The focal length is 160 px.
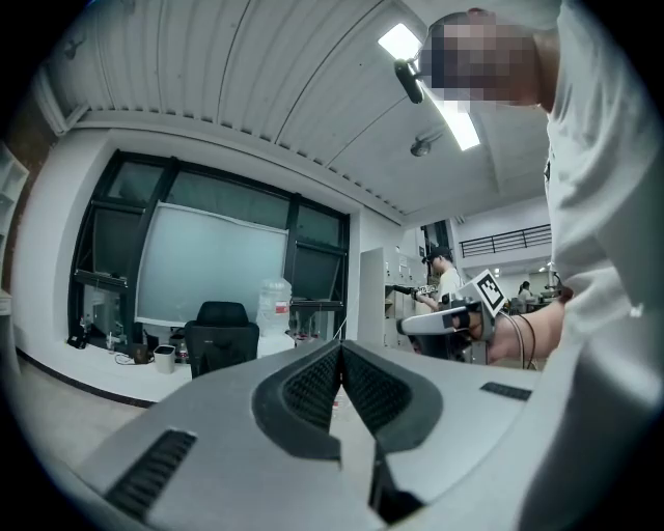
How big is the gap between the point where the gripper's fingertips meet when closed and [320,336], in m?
2.519

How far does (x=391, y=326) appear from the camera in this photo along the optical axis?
1782mm

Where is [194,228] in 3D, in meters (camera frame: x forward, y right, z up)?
(1.348, -1.530, 0.387)

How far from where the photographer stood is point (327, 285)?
91.96 inches

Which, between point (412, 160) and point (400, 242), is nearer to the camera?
point (412, 160)

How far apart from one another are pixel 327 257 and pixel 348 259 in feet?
1.089

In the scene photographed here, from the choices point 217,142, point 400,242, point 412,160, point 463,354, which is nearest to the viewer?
point 463,354

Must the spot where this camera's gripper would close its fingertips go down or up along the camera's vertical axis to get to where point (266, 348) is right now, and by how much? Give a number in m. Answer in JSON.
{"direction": "down", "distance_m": 0.579}

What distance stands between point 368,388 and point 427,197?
300.8 centimetres

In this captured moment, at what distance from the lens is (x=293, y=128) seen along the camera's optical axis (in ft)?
4.395

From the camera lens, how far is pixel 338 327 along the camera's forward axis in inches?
89.91

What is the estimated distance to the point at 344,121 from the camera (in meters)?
1.269

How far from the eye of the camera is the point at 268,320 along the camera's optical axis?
1.130 metres

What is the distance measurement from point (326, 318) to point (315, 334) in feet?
0.982

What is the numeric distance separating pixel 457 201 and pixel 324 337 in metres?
3.150

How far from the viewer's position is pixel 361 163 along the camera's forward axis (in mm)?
1832

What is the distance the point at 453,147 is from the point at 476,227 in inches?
241.79

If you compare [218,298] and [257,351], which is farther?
[218,298]

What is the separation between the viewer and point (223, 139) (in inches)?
47.85

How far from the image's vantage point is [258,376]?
2.39 inches

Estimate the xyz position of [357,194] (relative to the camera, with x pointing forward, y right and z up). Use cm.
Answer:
(230.2, 34.1, 108.3)

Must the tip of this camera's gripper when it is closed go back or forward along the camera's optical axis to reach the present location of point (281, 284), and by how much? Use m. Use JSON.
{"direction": "forward", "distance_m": 1.120}

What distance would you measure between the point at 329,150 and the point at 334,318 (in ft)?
7.730

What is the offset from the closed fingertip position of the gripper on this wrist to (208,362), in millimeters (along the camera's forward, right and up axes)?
(657, -850, -599)

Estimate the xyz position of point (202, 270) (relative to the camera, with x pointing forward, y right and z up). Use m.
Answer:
(1.373, -1.401, -0.064)

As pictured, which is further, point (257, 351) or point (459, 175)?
point (459, 175)

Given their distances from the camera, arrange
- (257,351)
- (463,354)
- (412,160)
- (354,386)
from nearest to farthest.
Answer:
1. (354,386)
2. (463,354)
3. (257,351)
4. (412,160)
